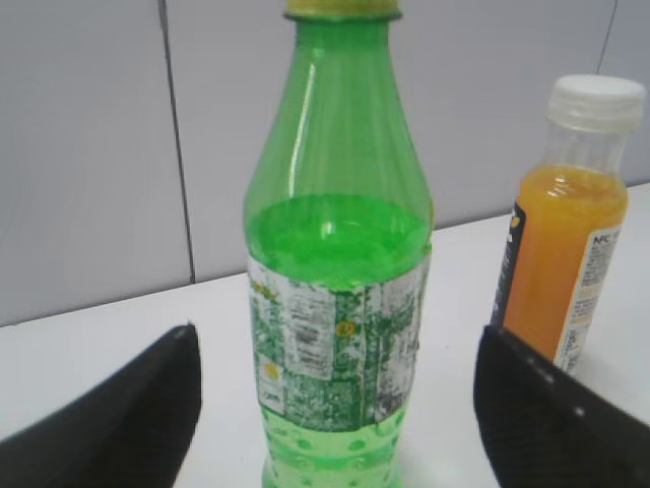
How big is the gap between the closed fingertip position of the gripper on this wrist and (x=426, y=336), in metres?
0.244

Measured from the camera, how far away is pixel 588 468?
7.2 cm

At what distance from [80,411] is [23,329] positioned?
0.989 feet

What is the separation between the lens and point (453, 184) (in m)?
0.505

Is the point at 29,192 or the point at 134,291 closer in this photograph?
the point at 29,192

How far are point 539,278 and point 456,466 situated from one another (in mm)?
109

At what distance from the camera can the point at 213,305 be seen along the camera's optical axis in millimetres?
366

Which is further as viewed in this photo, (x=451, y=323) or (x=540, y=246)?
(x=451, y=323)

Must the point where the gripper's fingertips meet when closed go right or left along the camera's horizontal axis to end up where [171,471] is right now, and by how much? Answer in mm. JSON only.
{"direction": "left", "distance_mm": 34}

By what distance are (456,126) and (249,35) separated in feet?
0.717

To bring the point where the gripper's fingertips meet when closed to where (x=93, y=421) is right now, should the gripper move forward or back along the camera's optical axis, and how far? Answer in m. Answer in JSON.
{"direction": "back", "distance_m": 0.043}

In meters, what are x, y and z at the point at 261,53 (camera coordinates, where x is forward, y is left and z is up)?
(0.358, 0.047, 0.126)

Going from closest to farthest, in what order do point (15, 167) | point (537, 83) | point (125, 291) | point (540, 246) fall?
1. point (540, 246)
2. point (15, 167)
3. point (125, 291)
4. point (537, 83)

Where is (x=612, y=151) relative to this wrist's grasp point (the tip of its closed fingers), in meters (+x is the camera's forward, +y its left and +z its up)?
(0.122, -0.135, 0.070)

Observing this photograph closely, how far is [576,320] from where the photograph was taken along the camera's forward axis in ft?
0.923

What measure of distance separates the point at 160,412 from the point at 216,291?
0.290m

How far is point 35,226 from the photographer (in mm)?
346

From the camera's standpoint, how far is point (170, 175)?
37.2 cm

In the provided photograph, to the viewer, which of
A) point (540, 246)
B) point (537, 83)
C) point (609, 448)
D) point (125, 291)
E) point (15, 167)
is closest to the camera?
point (609, 448)

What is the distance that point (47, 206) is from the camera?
1.129 ft

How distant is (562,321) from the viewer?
28.1 centimetres

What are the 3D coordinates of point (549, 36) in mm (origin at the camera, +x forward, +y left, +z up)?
(466, -205, 179)

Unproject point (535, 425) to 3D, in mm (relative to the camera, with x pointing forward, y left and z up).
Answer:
(89, -37, -35)

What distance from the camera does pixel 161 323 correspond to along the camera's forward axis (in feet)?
1.138

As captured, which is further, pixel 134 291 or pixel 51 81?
pixel 134 291

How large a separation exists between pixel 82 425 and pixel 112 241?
1.066 ft
